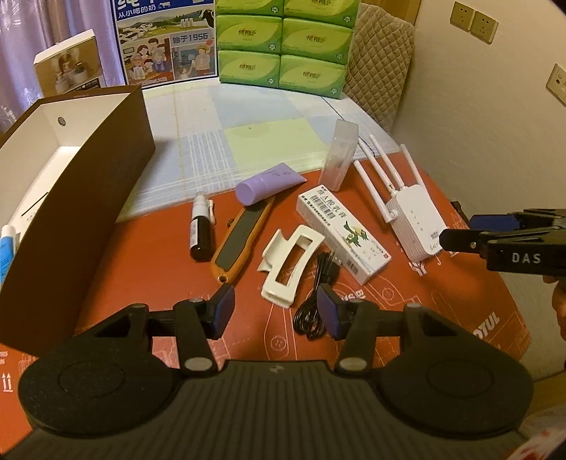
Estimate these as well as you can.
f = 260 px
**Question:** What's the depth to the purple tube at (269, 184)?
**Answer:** approx. 0.300 m

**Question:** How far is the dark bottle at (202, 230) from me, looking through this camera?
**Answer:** approx. 0.277 m

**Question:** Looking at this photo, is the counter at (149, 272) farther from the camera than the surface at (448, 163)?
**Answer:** no

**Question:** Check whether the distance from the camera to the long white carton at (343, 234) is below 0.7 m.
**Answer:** yes

